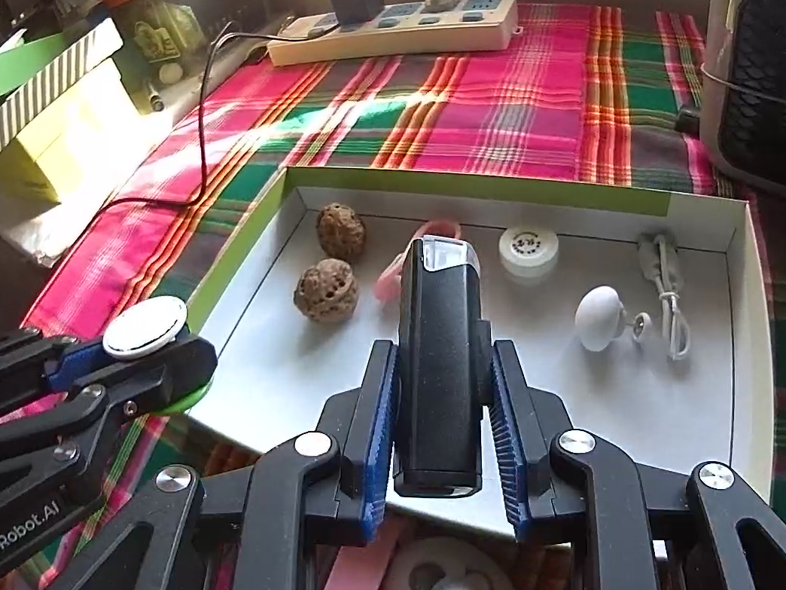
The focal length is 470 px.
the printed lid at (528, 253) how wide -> 0.026 meters
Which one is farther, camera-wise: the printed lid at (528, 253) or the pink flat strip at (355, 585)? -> The printed lid
